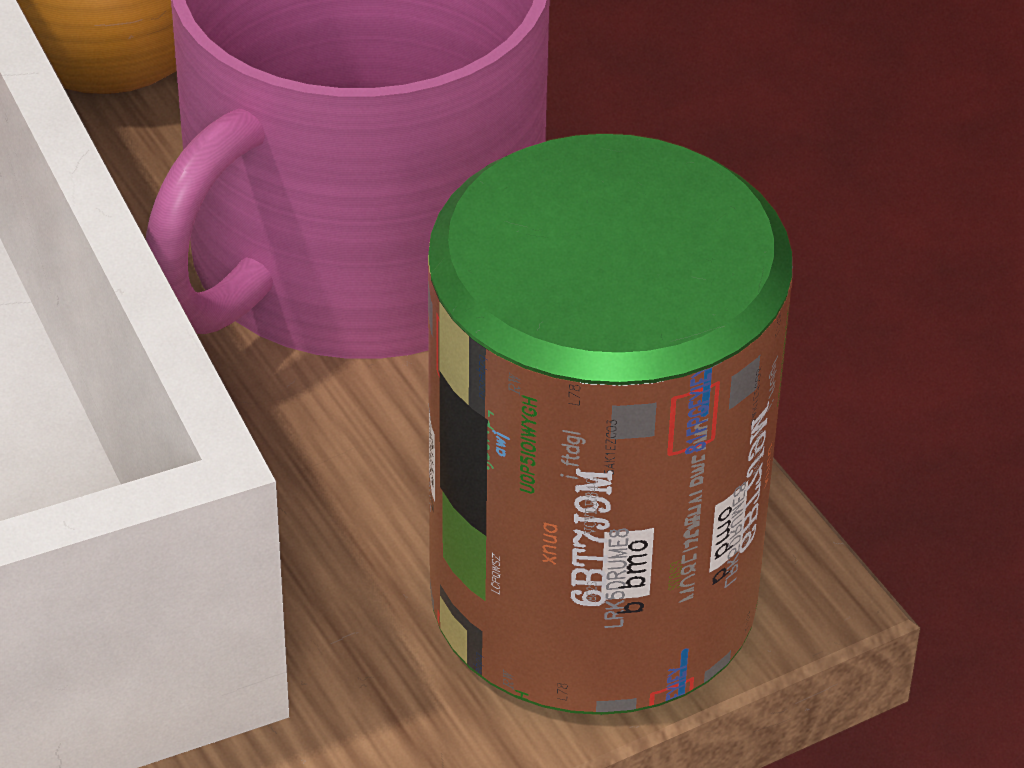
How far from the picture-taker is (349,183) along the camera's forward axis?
28.14 inches

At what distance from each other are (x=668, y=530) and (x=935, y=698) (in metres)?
1.06

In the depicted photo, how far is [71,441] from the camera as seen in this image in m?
0.73

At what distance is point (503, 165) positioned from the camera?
2.094 ft

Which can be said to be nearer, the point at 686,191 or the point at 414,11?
the point at 686,191

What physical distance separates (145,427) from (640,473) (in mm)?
119

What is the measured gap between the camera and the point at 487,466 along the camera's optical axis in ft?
2.06

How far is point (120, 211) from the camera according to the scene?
679mm

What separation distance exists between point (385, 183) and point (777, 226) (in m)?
0.12

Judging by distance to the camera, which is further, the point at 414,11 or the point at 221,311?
the point at 414,11

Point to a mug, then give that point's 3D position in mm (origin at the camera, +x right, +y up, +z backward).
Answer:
(334, 159), at (-41, 52, -710)

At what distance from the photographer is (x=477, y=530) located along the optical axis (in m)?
0.65

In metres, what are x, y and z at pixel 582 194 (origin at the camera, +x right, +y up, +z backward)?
(0.014, 0.039, -0.632)

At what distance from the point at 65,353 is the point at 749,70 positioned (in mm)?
1348

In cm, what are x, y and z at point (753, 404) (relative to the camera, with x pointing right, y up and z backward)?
(4.9, -0.4, -62.4)

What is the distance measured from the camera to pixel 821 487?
1.77 metres

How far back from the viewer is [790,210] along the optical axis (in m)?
1.95
